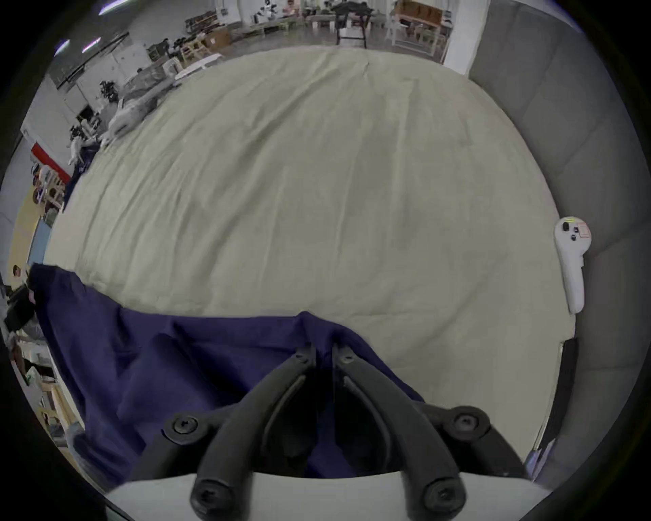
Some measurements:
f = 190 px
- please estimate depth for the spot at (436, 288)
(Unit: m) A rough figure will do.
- 0.12 m
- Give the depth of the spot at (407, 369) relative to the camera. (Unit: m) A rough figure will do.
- 0.10 m
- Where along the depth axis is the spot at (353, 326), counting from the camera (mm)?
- 114 mm
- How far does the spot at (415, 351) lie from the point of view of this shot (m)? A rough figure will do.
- 0.11 m
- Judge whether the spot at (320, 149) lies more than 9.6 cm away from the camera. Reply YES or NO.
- YES
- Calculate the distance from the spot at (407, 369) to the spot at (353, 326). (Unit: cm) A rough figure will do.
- 5 cm
